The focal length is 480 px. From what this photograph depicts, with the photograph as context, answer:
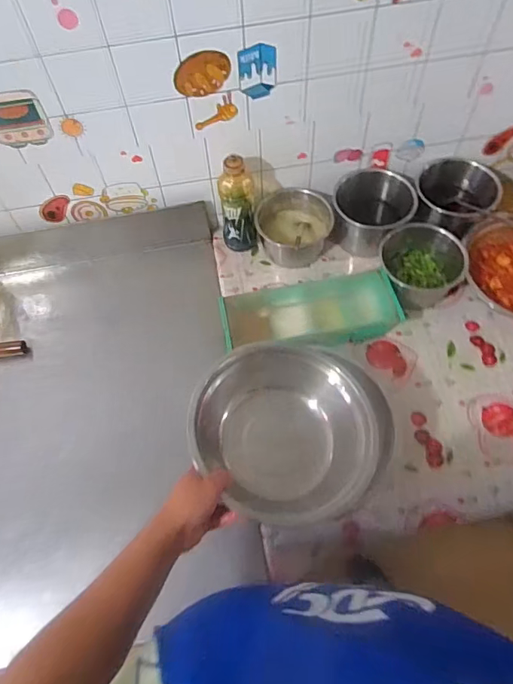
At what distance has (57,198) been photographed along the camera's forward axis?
0.90 meters

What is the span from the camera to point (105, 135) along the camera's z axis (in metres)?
0.80

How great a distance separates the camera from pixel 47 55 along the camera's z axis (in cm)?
65.8

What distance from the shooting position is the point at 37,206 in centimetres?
91.0

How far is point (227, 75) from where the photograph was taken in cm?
73.7

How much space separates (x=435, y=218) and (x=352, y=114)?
0.903 feet

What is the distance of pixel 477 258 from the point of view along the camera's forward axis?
3.121 feet

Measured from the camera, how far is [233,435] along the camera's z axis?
685 millimetres

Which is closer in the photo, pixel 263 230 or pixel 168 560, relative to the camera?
pixel 168 560

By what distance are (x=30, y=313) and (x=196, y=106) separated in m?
0.53

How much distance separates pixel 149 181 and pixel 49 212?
0.21 meters

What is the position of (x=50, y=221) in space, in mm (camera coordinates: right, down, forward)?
(-416, -245, 941)

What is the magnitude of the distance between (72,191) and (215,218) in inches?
11.23

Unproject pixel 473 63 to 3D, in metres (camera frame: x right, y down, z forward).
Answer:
(0.365, -0.470, 0.793)

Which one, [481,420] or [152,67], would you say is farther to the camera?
[481,420]

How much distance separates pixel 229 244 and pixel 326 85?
0.36 meters

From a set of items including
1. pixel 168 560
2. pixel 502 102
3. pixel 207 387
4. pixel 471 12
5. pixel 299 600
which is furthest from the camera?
pixel 502 102

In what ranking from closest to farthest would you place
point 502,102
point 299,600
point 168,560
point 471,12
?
point 299,600, point 168,560, point 471,12, point 502,102

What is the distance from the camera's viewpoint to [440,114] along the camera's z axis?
87.7 cm

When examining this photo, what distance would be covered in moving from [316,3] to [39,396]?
769 millimetres

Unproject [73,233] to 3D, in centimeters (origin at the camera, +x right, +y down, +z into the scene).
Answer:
(-38.7, -23.1, 98.9)

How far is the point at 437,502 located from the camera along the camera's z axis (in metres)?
0.77
